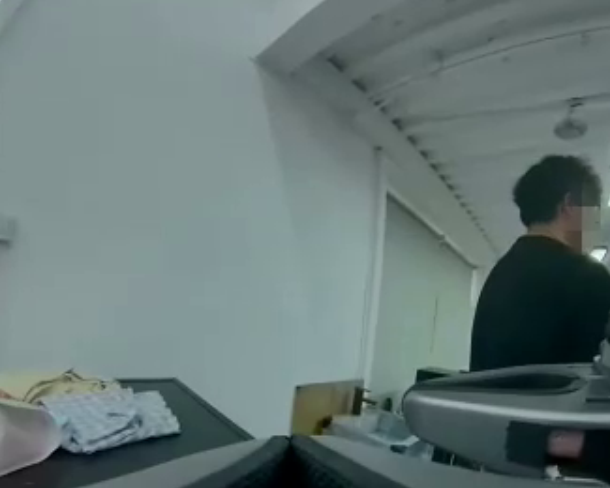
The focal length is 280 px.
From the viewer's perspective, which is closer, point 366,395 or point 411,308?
point 366,395

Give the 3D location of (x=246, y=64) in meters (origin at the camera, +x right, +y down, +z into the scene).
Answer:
(-0.272, -0.908, 1.339)

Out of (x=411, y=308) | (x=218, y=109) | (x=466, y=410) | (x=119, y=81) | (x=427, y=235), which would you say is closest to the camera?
(x=466, y=410)

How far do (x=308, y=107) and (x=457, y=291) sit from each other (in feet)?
11.291

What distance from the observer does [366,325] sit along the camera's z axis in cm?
183.9

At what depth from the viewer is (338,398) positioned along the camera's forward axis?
5.090ft

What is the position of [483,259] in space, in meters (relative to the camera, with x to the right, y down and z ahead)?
(3.161, 0.181, 4.673)

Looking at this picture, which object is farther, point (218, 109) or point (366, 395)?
point (366, 395)

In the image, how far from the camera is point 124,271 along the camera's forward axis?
86.1 centimetres

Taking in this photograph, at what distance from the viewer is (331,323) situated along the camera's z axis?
1598mm

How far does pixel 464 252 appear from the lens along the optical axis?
413.8 cm

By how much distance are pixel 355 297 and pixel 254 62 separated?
1.463m

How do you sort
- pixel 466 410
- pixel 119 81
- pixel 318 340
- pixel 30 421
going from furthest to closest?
pixel 318 340, pixel 119 81, pixel 30 421, pixel 466 410

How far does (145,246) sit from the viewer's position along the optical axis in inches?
36.45

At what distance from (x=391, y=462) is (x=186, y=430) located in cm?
47.6

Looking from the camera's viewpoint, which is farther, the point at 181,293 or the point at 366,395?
the point at 366,395

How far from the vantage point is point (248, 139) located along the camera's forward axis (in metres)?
1.304

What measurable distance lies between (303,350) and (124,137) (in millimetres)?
1253

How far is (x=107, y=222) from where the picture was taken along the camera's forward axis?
2.763ft

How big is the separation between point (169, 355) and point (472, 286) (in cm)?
506.1

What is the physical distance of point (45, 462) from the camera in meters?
0.202

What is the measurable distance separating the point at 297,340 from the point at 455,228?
2.999 metres

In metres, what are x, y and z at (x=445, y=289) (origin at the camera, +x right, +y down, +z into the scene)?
(1.833, 0.544, 3.482)
